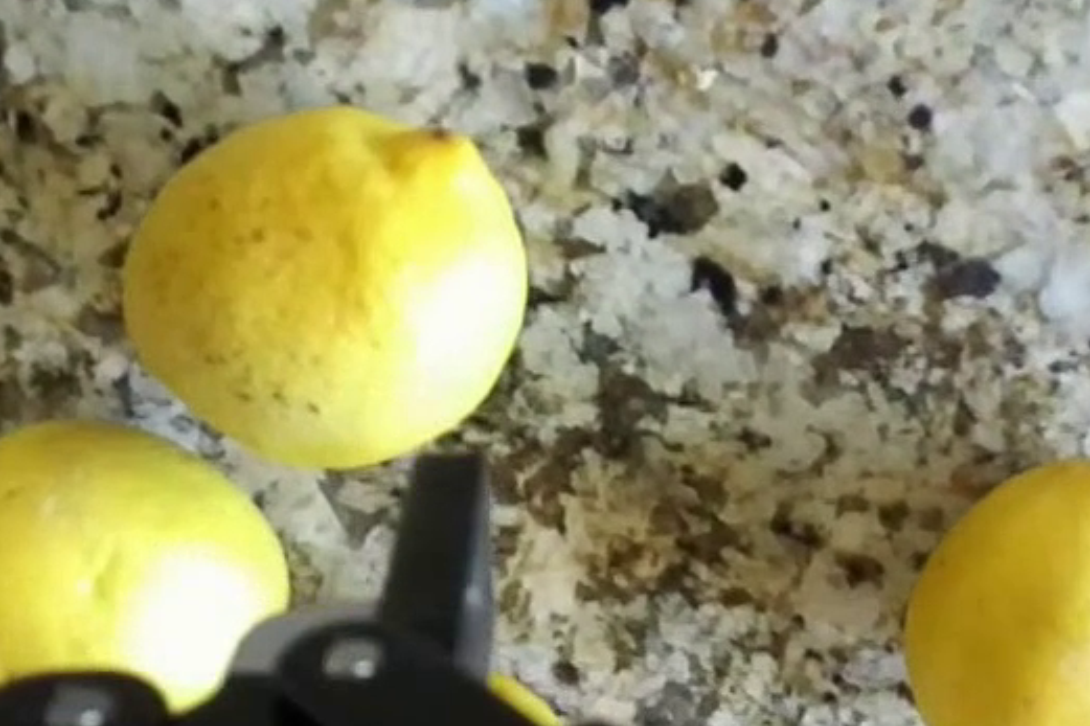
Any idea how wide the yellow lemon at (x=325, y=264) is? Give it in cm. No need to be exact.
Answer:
6
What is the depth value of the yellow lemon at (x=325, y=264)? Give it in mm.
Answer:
243
